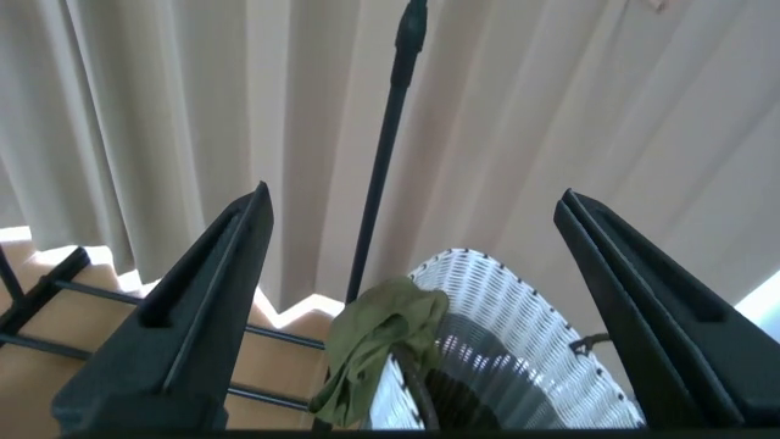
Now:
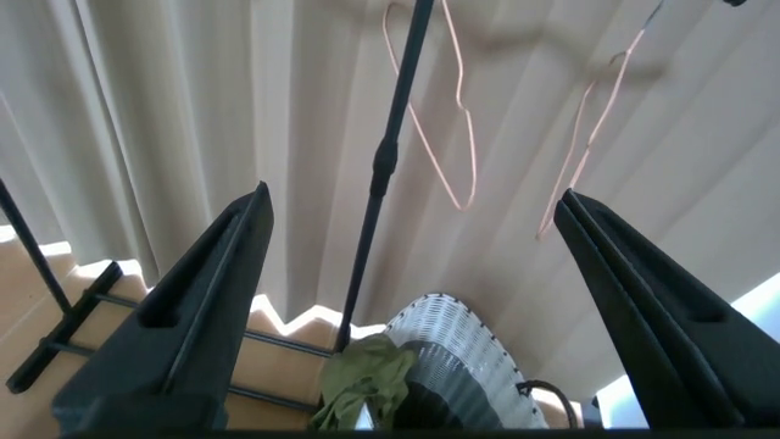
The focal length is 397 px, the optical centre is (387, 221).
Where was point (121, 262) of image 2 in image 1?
[88, 248]
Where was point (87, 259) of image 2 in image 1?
[48, 244]
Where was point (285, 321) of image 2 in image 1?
[279, 310]
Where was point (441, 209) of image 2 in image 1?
[461, 153]
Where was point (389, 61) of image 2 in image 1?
out of view
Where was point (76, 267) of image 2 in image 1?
[35, 254]
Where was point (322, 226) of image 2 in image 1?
[323, 186]
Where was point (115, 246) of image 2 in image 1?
[82, 231]
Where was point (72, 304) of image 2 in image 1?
[25, 291]
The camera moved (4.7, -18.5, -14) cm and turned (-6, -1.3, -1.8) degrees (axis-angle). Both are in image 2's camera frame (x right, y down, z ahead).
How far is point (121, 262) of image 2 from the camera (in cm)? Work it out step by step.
Same point in image 1: (88, 248)
Lens distortion: small
With the camera's turn undone = (88, 248) rotated by (6, 1.3, 1.8) degrees = (102, 197)
Disparity in y = 197 - 262 = -65 px
Pixels from centre = 197 - 221 = -24 px
Depth = (focal length * move down - pixels from centre * move ahead) / disparity = (397 * (-18.5) - (-24) * (-14)) / (-65) = (-7344.5 - 336) / (-65) = -7680.5 / (-65) = 118.2 cm
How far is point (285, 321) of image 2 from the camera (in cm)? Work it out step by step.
Same point in image 1: (279, 310)
Lens distortion: small
With the camera's turn undone = (279, 310) rotated by (6, 1.3, 1.8) degrees = (288, 264)
Disparity in y = 264 - 321 = -57 px
Pixels from centre = 264 - 221 = 43 px
Depth = (focal length * move down - pixels from centre * move ahead) / disparity = (397 * (-18.5) - 43 * (-14)) / (-57) = (-7344.5 - (-602)) / (-57) = -6742.5 / (-57) = 118.3 cm
